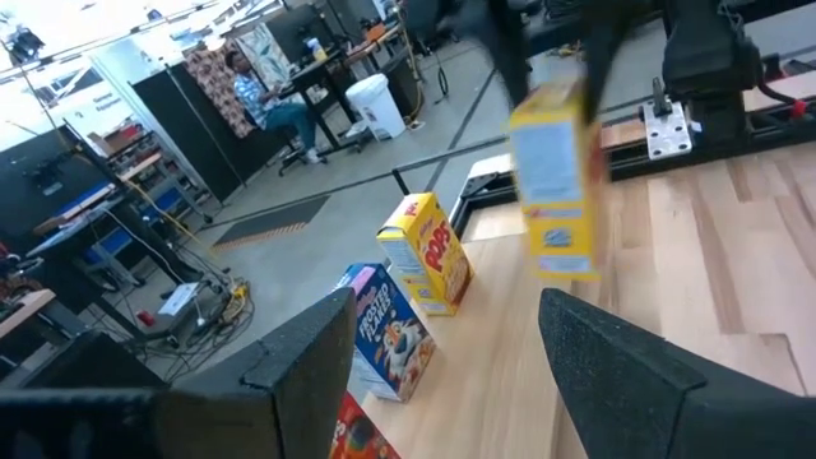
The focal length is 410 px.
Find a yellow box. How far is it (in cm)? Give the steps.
Pixel: (417, 240)
Edges: (400, 205), (456, 310)
Size in pixels = √((456 - 400)² + (310 - 205)²) = 119 px
Real size ≈ 13.3 cm
Depth = focal length × real size / size in pixels = 410 × 13.3 / 119 = 45.8 cm
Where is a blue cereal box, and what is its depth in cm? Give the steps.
Pixel: (395, 344)
Edges: (377, 264), (400, 401)
Size in pixels = √((400 - 377)² + (401 - 264)²) = 139 px
Real size ≈ 13.3 cm
Depth = focal length × real size / size in pixels = 410 × 13.3 / 139 = 39.2 cm
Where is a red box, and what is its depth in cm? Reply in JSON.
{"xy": [355, 426], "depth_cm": 30.1}
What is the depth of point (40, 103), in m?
4.050
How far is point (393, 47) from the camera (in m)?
4.950
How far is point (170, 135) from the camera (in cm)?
469.2
